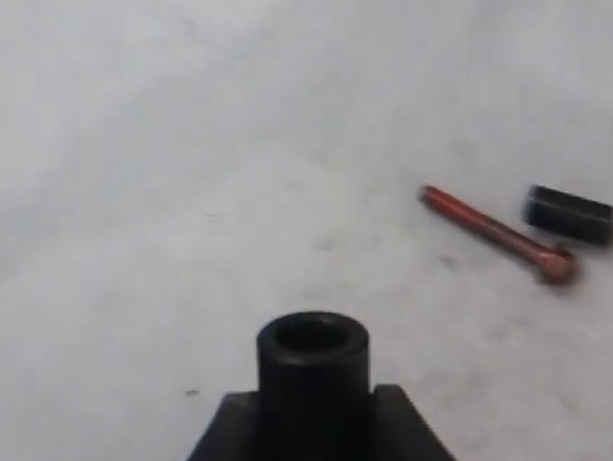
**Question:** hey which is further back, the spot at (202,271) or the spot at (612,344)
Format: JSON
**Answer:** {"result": "spot at (202,271)"}

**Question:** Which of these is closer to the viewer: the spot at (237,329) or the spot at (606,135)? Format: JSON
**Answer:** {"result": "spot at (606,135)"}

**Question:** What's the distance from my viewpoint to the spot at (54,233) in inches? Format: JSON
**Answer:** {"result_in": 15.6}

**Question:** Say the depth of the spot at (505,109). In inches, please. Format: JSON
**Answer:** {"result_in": 12.2}

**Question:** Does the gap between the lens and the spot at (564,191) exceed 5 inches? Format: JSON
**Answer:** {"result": true}

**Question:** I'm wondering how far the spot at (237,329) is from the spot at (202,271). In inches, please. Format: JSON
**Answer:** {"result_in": 1.5}

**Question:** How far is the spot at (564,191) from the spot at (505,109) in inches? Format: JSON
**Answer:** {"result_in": 1.9}

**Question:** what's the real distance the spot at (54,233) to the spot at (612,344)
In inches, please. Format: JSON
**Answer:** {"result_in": 11.8}

